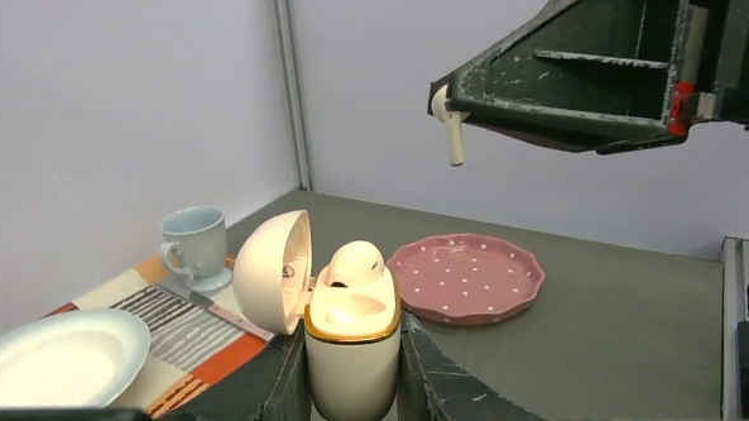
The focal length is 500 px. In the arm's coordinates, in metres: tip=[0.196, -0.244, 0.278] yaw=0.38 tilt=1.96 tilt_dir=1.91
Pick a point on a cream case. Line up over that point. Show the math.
Cream case: pixel (349, 311)
Spot straight below the gripper: (354, 326)
Error right in the image ≈ 0.002 m
Error up in the image ≈ -0.027 m, ignoring height (the point only appears above the landing spot because of the viewpoint)
Image right, in the arm's axes = (cos(yaw), sin(yaw)) = (cos(0.38), sin(0.38)) = (0.929, 0.371)
Image up, in the arm's axes = (-sin(yaw), cos(yaw)) = (-0.371, 0.929)
Move = error right · image right + error up · image up = 0.002 · (0.929, 0.371) + (-0.027) · (-0.371, 0.929) = (0.012, -0.024) m
New position = tip + move = (0.196, -0.244) + (0.012, -0.024) = (0.208, -0.268) m
Length of the move = √(0.012² + (-0.024)²) = 0.027 m
Lined up to begin with (within 0.02 m)? 0.027 ≥ 0.02, so no
